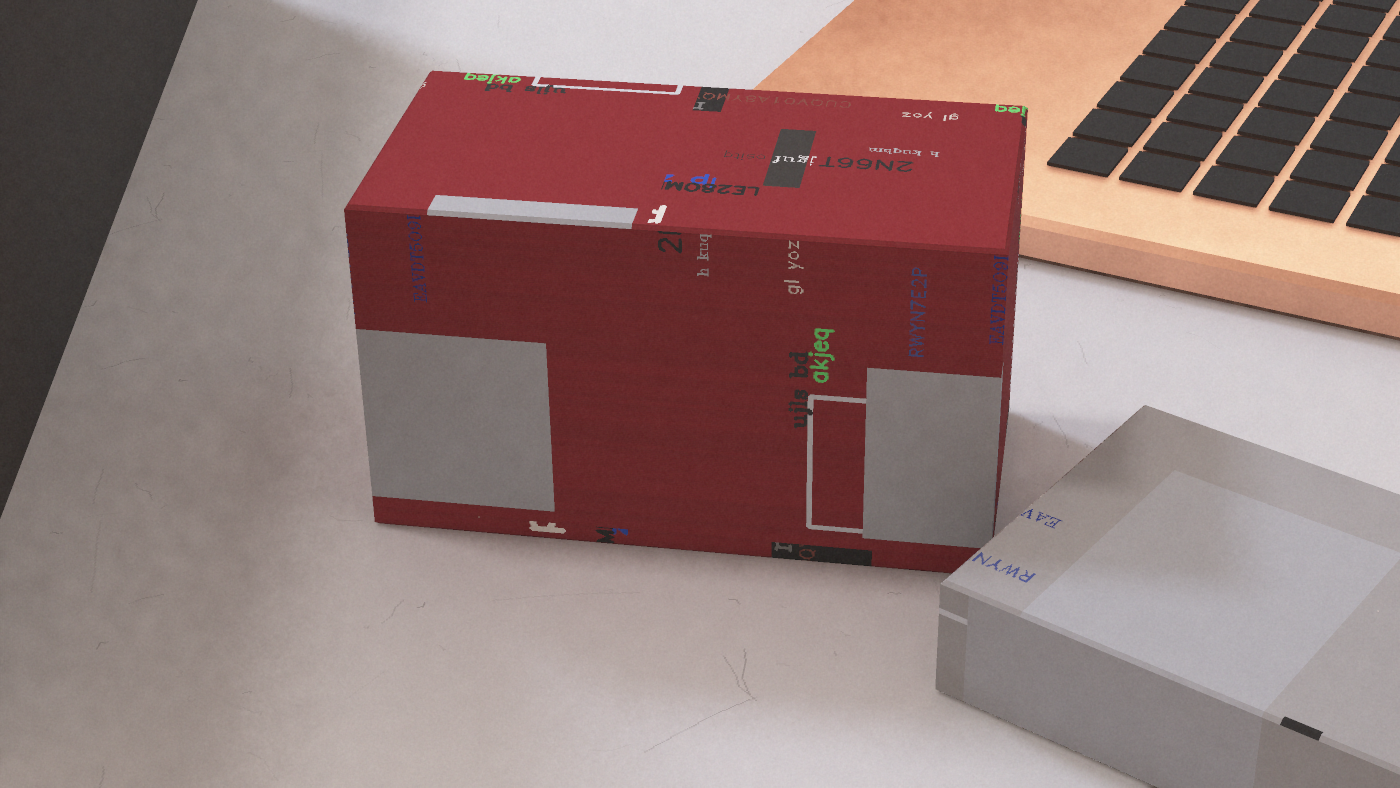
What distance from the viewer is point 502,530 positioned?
1.678 feet

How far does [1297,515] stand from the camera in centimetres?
46.9

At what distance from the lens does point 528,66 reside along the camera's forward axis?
712mm

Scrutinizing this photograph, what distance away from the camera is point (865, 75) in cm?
67.5

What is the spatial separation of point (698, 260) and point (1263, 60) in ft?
0.875

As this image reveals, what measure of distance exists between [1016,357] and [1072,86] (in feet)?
0.410

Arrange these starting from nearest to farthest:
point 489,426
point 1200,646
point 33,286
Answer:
1. point 1200,646
2. point 489,426
3. point 33,286

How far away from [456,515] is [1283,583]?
0.168m

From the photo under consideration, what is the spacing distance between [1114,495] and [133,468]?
210 millimetres

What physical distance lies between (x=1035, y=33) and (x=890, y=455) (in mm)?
247

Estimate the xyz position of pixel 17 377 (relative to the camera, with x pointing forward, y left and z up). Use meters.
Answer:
(0.536, 0.147, 0.004)

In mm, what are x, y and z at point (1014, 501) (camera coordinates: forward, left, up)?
(521, -66, -23)

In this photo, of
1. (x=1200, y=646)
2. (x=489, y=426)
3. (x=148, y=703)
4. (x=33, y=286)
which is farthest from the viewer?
(x=33, y=286)

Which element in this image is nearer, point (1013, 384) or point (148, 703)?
point (148, 703)

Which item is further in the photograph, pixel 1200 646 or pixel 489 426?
pixel 489 426

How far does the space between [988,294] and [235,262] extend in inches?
8.92

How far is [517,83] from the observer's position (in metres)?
0.524

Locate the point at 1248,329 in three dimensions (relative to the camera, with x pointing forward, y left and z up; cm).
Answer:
(58.0, -12.8, 1.5)

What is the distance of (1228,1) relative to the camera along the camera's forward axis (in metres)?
0.713

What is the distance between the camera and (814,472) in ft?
1.611

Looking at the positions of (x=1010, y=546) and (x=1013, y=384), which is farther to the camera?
(x=1013, y=384)

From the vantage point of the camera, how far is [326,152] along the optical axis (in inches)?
26.22

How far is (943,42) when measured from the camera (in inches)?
27.29
